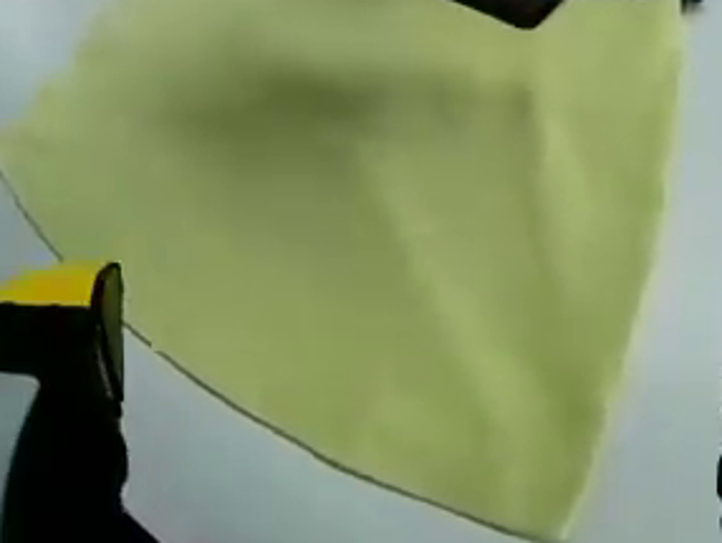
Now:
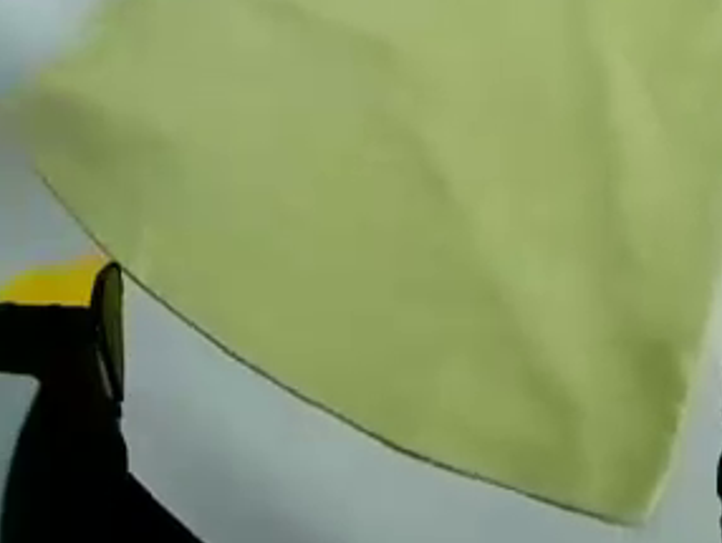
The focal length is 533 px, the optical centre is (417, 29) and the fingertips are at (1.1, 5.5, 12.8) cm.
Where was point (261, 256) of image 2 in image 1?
[214, 281]
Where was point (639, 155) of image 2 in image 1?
[566, 198]
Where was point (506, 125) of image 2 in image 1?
[443, 170]
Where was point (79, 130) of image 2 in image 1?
[54, 159]
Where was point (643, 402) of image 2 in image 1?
[564, 427]
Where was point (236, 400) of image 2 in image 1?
[185, 412]
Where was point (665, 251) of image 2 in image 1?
[588, 287]
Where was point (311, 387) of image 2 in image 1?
[253, 402]
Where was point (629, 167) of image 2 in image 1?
[558, 209]
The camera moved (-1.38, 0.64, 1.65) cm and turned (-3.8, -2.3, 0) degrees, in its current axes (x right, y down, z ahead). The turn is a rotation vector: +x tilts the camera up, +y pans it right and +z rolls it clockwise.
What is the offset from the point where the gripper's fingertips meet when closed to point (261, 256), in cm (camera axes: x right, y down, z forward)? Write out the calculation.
In image 1: (214, 281)
Lens distortion: too large to triangulate
Depth ≈ 17.1 cm
Right of the camera ≈ -5.5 cm
Down from the camera ≈ 8.0 cm
From the fingertips = (right, down, depth) - fingertips = (-5.5, 8.0, 17.1) - (1.1, 5.5, 12.8) = (-6.6, 2.5, 4.3) cm
Would the fingertips close on that exact spot? no
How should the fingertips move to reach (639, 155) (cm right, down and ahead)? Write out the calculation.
In image 1: (566, 198)
Lens distortion: too large to triangulate
Depth ≈ 16.5 cm
Right of the camera ≈ 7.5 cm
Down from the camera ≈ 4.2 cm
From the fingertips = (right, down, depth) - fingertips = (7.5, 4.2, 16.5) - (1.1, 5.5, 12.8) = (6.4, -1.3, 3.7) cm
Would the fingertips close on that exact spot? no
